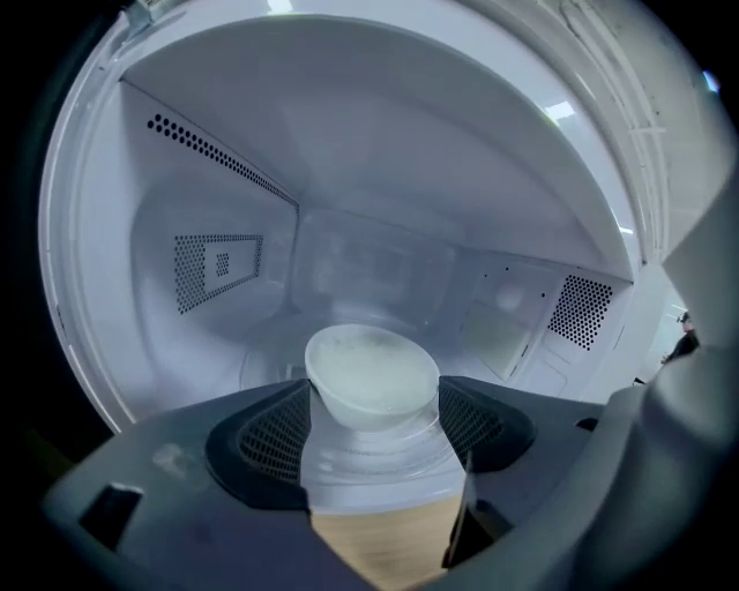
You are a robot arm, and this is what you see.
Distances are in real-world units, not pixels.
From point (239, 297) to point (342, 256) it is 6 in.
Looking through the camera, point (223, 294) is about 5 in away.
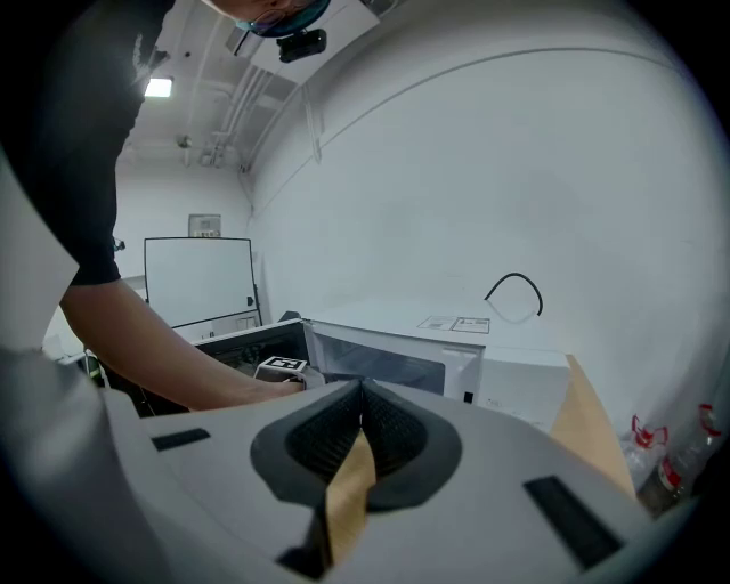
From point (295, 262) to the microwave located at (456, 354) it is 56 in.
Looking through the camera, the microwave located at (456, 354) is about 6 in away.
